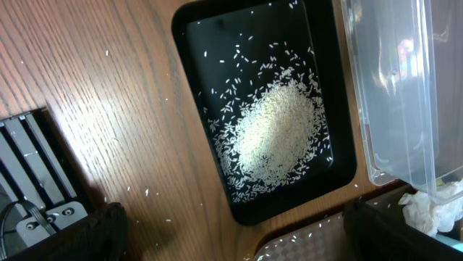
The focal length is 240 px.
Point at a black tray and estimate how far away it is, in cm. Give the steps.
Position in the image: (211, 22)
Endpoints: (201, 120), (342, 73)
Apparent size = √((342 − 201)² + (120 − 73)²) = 149 px
Actual size ≈ 18.8 cm
Distance from the camera = focal length × actual size / apparent size = 240 × 18.8 / 149 = 30.3 cm
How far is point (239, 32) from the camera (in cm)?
28.9
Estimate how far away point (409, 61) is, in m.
0.25
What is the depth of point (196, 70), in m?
0.29
